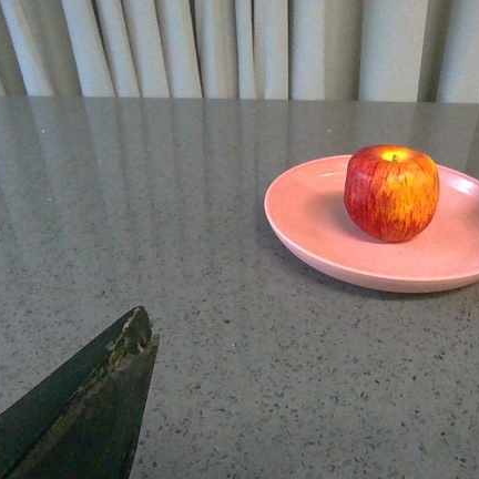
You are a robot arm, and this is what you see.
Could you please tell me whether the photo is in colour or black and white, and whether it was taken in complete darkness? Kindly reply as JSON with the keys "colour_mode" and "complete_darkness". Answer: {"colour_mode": "colour", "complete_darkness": false}
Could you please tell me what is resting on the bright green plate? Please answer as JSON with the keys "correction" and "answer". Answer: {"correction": "The plate is pink, not bright green.", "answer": "A red and yellow apple is resting on it."}
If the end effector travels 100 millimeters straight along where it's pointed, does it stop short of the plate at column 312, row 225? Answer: yes
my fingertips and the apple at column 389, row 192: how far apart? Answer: 203 millimeters
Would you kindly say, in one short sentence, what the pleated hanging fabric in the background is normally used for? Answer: It looks like a curtain, which is normally used to cover a window or screen off a space.
